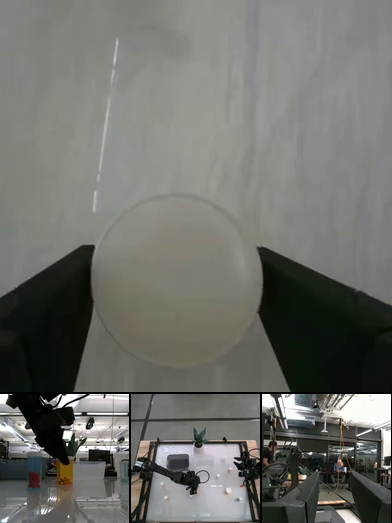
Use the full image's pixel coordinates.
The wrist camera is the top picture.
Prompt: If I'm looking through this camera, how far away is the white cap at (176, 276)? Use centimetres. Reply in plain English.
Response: It's 8.8 cm away.

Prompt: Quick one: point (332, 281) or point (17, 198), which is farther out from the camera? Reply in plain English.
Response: It would be point (17, 198).

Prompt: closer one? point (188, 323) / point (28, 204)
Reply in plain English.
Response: Pretty sure it's point (188, 323).

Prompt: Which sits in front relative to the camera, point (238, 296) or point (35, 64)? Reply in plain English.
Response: It looks like point (238, 296) is nearer.

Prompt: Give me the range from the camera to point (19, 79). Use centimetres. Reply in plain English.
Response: Somewhere near 16.6 cm.

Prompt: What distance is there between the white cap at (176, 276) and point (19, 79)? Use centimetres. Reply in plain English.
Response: I get 13.9 cm.

